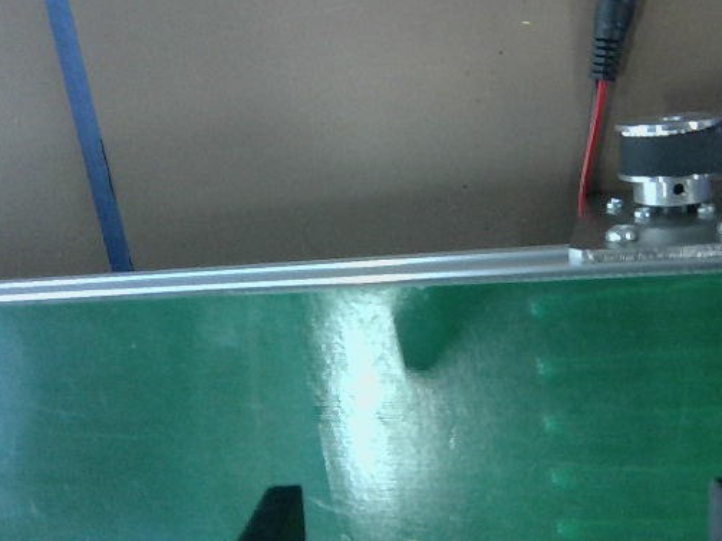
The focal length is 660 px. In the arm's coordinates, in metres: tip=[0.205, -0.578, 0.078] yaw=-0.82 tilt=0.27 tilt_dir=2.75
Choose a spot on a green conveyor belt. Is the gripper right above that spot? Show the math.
Green conveyor belt: pixel (521, 438)
Spot straight below the gripper: (507, 480)
Offset right in the picture ≈ 0.004 m
Offset up in the picture ≈ 0.011 m
Picture right, in the arm's axes = (cos(yaw), sin(yaw)) = (cos(-0.82), sin(-0.82)) = (0.682, -0.731)
Picture up, in the arm's axes = (-sin(yaw), cos(yaw)) = (0.731, 0.682)
Move = offset right × picture right + offset up × picture up = 0.004 × (0.682, -0.731) + 0.011 × (0.731, 0.682) = (0.011, 0.005) m
Target = tip + move = (0.205, -0.578) + (0.011, 0.005) = (0.216, -0.573) m
Length of the move = √(0.011² + 0.005²) = 0.012 m
Lined up (within 0.02 m)? 0.012 < 0.02, so yes
